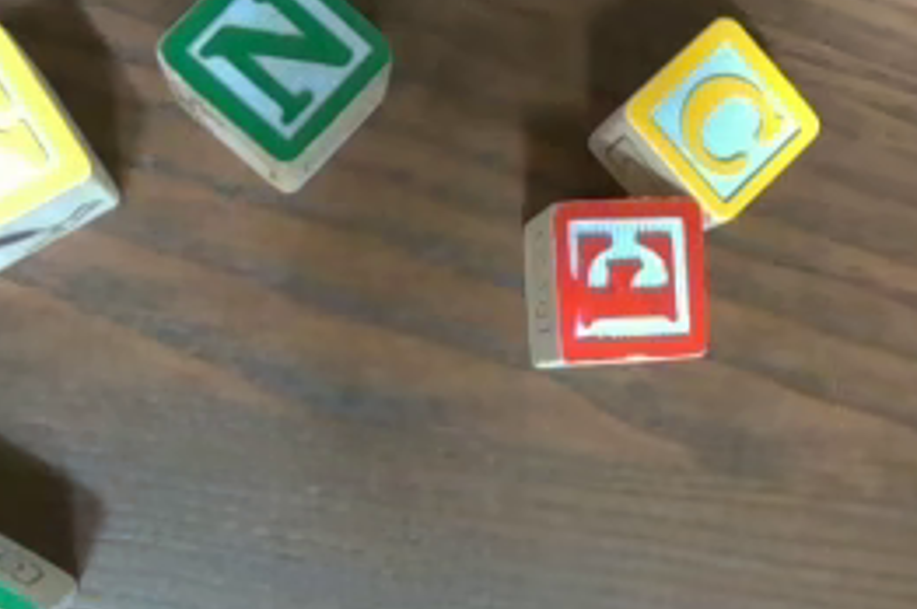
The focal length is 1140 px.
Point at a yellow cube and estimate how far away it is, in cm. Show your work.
Pixel: (712, 134)
Endpoints: (657, 79), (759, 190)
Size in the image = √((759 - 657)² + (190 - 79)²) = 151 px
Physical size ≈ 2.9 cm
Depth = focal length · physical size / size in the image = 1140 · 2.9 / 151 = 21.9 cm
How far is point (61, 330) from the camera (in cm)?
21.5
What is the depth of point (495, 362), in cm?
23.6
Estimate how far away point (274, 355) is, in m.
0.225
